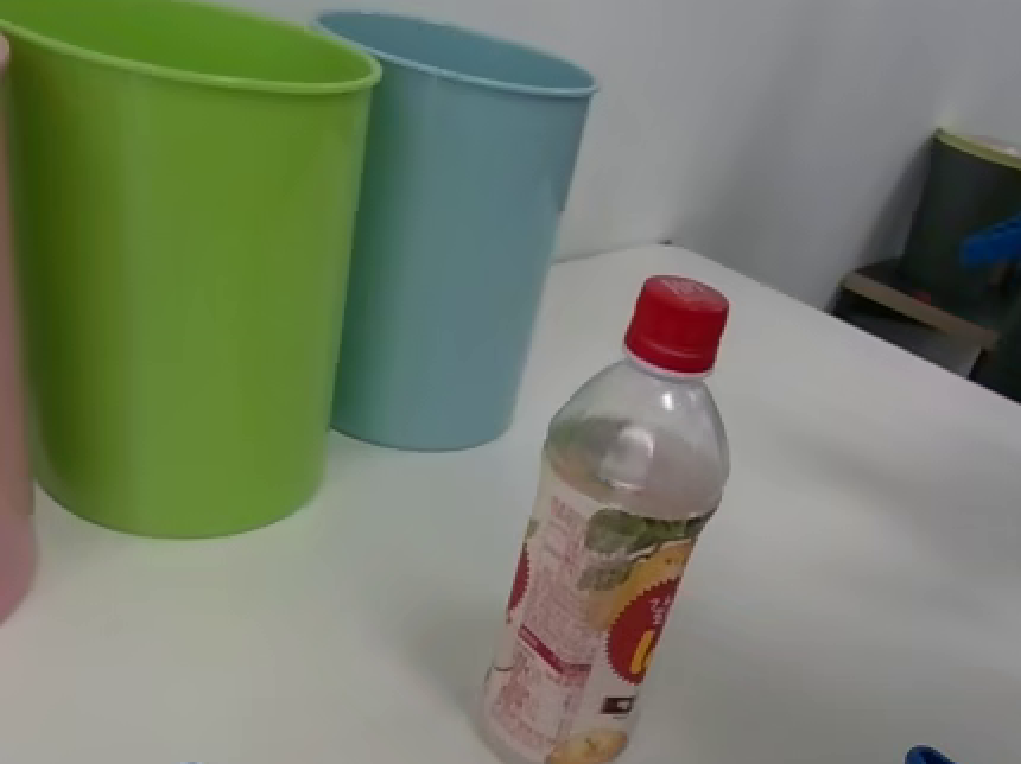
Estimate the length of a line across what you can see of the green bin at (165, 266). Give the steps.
Actual size ≈ 26.5 cm
Edge pixels: (118, 530), (194, 1)
Size in pixels = √((194 − 118)² + (530 − 1)²) = 534 px
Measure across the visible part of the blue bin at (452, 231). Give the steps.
Actual size ≈ 26.3 cm
Edge pixels: (457, 29), (457, 449)
Size in pixels = 449 − 29 = 420 px
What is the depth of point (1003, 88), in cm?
173.4
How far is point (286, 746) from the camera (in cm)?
37.8
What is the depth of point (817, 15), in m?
1.077
